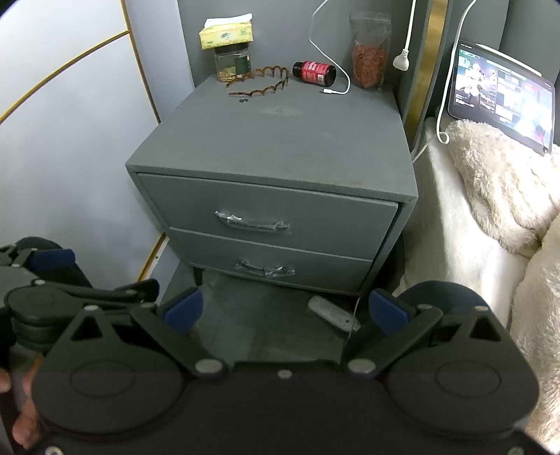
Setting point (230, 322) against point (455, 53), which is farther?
point (230, 322)

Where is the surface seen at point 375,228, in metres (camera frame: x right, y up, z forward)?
(0.148, -0.005, 0.404)

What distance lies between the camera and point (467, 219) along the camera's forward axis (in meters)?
0.327

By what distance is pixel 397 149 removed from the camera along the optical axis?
396 millimetres

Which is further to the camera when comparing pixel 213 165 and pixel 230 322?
pixel 230 322

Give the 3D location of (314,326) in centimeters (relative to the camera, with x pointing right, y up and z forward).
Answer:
(8.9, -29.8, 72.1)

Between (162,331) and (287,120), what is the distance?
45.4 cm

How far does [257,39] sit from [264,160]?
0.441 m

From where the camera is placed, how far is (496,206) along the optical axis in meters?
0.291

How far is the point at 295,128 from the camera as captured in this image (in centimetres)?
43.8

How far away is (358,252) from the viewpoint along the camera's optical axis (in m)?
0.476

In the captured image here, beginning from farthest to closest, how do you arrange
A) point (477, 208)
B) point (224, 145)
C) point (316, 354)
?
point (316, 354) > point (224, 145) > point (477, 208)

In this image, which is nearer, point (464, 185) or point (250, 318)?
point (464, 185)

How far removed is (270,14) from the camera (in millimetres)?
504

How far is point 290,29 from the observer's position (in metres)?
0.531

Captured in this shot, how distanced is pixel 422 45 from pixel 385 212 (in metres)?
0.315

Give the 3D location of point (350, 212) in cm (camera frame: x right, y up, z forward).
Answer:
(10.1, 2.0, 38.6)

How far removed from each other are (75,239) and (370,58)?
0.774 meters

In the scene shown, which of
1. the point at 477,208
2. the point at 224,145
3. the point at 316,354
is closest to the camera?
the point at 477,208

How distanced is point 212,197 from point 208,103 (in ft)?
0.815

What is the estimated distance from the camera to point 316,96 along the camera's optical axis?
0.516 meters

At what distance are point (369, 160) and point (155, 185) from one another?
1.233 ft

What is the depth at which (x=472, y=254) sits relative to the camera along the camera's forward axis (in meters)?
0.298
